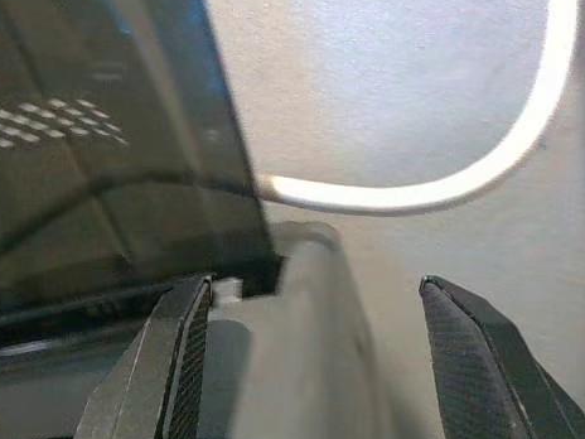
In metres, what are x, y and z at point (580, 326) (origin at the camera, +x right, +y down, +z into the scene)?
(0.279, 0.104, 0.510)

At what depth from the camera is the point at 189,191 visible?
12.12 inches

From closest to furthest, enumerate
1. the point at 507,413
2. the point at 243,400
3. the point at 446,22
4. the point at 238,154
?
the point at 507,413 < the point at 243,400 < the point at 238,154 < the point at 446,22

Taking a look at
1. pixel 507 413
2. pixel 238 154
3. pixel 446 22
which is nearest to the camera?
pixel 507 413

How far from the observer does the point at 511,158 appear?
12.31 inches

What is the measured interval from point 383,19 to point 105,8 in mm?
256

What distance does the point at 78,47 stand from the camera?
0.292 metres

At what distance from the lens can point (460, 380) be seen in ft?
0.299

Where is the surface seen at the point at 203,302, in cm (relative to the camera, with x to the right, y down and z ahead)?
(-1.7, 1.6, 9.9)

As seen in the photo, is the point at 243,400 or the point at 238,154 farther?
the point at 238,154

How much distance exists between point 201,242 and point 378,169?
0.232 m

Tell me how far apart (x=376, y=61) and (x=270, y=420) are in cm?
35.4

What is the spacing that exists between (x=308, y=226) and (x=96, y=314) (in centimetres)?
15.7

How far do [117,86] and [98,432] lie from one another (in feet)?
0.866

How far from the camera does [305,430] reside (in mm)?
188

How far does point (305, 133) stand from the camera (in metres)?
0.487

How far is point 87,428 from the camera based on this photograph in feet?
0.226

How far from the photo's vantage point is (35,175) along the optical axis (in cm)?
33.1

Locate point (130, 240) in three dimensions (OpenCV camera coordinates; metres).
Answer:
(-0.106, 0.014, 0.327)

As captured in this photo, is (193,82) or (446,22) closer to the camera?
(193,82)

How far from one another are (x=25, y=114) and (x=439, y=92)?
13.27 inches

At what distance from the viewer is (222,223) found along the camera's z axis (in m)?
0.308

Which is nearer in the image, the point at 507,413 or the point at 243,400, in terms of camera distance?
the point at 507,413
